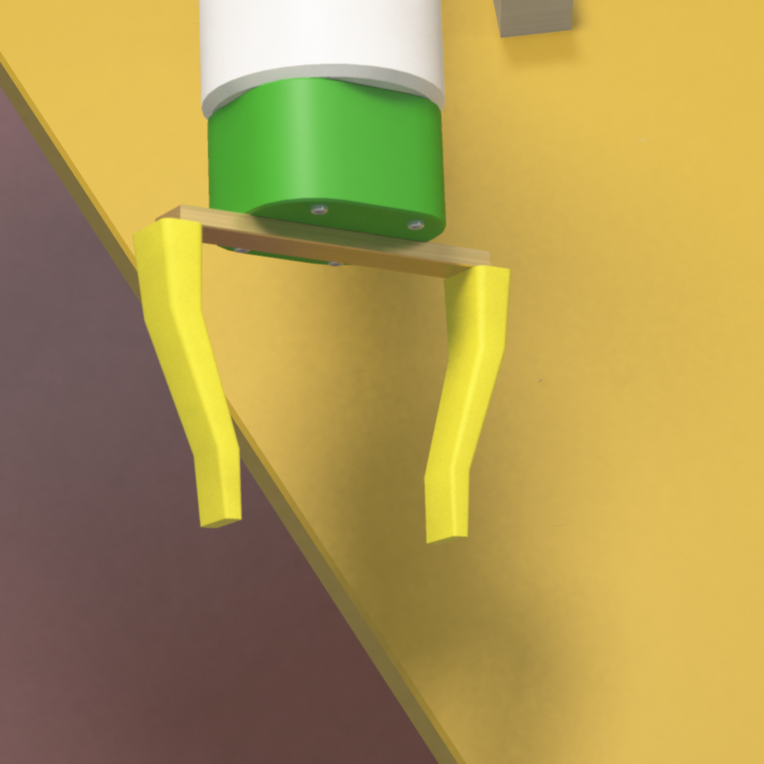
The spot at pixel x=418, y=516 sits 91.2 centimeters from the camera.
From the lens, the spot at pixel x=487, y=394 is about 76.2 centimeters away.
Along the camera's viewing axis, the spot at pixel x=81, y=278 is 200.6 centimeters out.
The actual distance between the spot at pixel x=425, y=360 and the spot at pixel x=418, y=516 is close to 6.9 centimeters.
Along the camera's viewing axis, the spot at pixel x=406, y=616 is 89.0 centimeters out.
